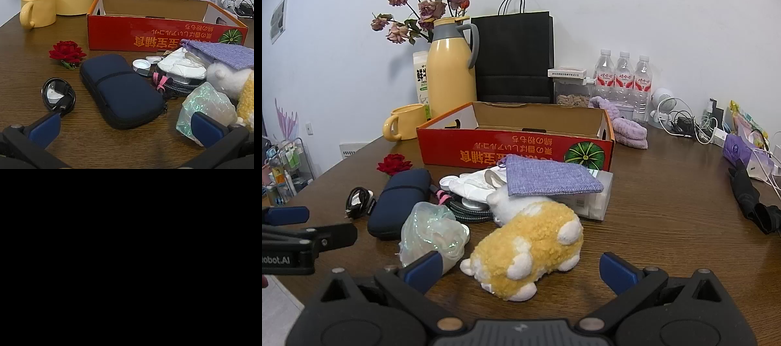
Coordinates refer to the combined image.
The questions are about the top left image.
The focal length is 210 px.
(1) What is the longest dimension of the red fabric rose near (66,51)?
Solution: Around 61 millimetres.
